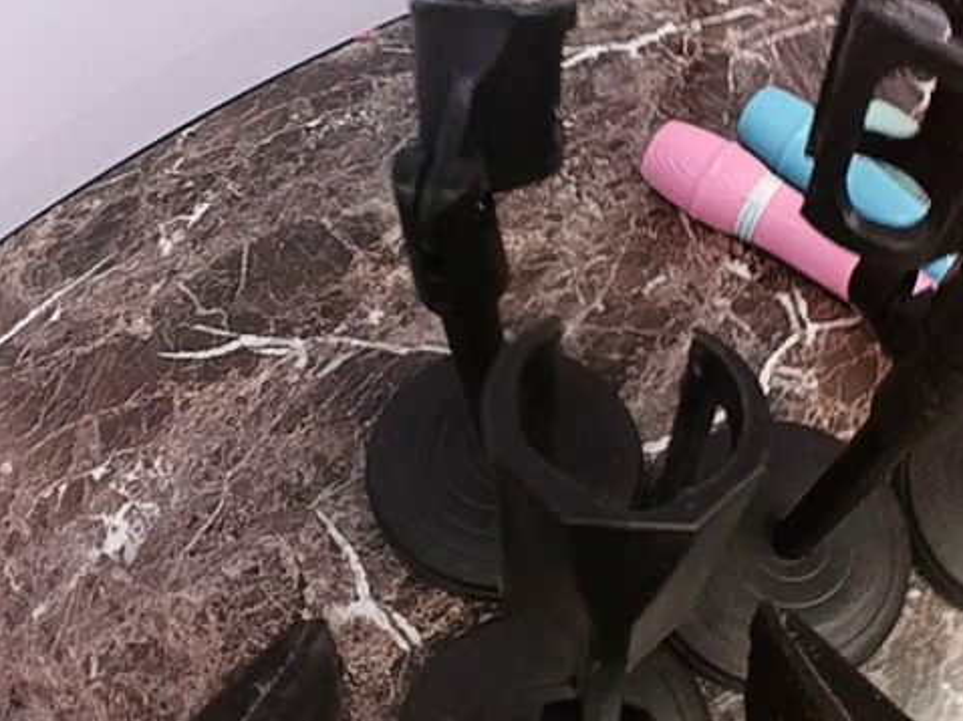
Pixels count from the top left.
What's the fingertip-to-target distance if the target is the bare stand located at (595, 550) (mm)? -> 30
